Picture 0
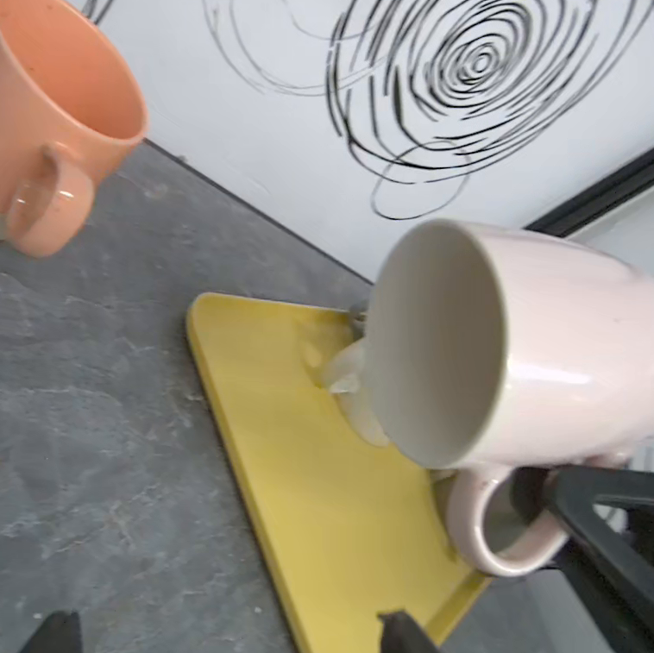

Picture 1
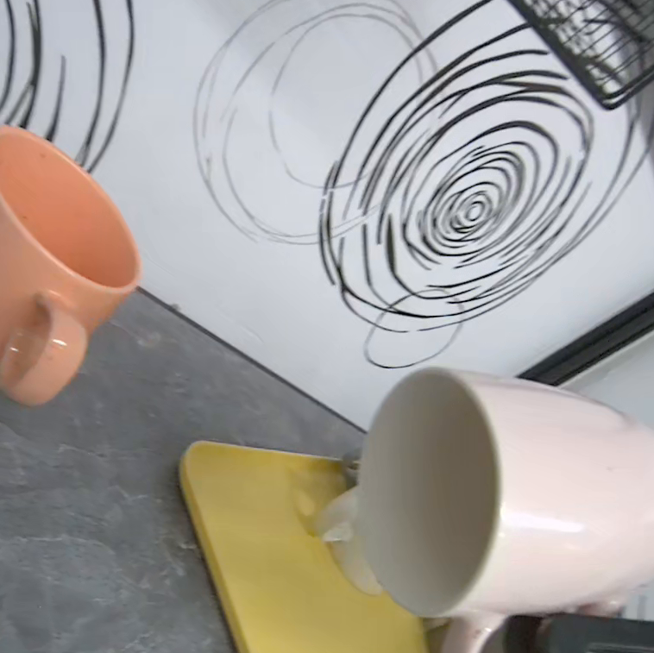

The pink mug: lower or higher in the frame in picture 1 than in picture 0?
Lower
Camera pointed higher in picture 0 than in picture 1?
No
